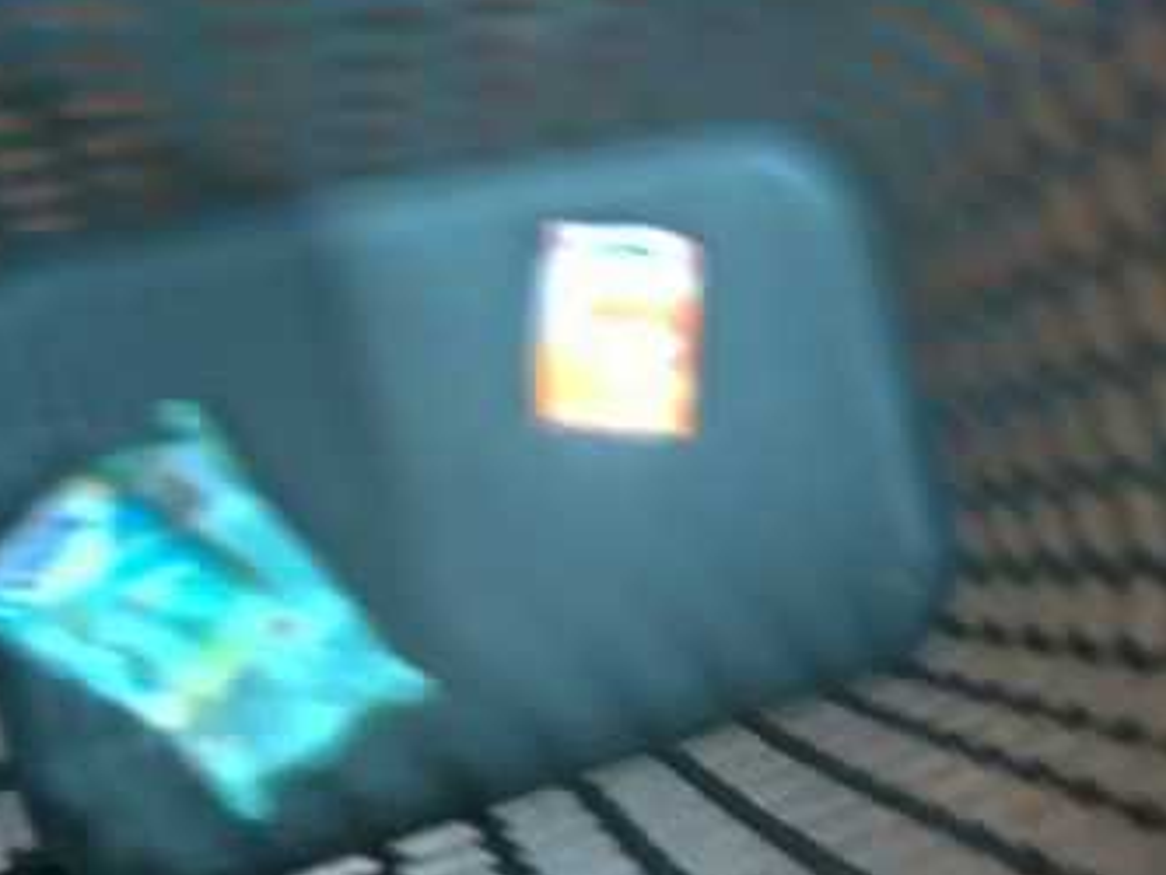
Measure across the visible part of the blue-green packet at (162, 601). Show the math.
Actual size ≈ 12.7 cm
Endpoints: (64, 483), (303, 771)
Size in the image = sqrt((303 - 64)^2 + (771 - 483)^2) = 374 px
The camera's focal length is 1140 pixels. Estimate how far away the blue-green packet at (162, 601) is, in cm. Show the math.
Distance = focal length * actual size / size in the image = 1140 * 12.7 / 374 = 38.7 cm
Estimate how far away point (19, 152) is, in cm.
31.9
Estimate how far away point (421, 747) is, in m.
0.42
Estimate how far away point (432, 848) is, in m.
0.39
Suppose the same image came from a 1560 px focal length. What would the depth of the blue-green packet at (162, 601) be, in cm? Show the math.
Distance = focal length * actual size / size in the image = 1560 * 12.7 / 374 = 53.0 cm
